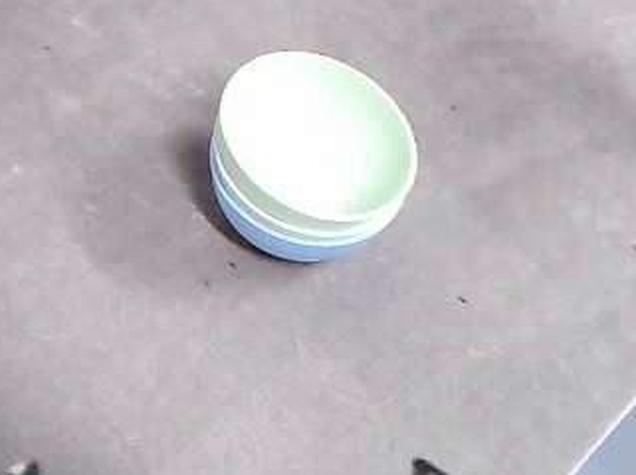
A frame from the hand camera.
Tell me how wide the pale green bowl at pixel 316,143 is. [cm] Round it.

14

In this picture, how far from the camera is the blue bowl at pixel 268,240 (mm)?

611

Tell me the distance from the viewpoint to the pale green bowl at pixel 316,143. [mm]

668

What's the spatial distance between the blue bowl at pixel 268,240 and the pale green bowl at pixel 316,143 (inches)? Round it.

4

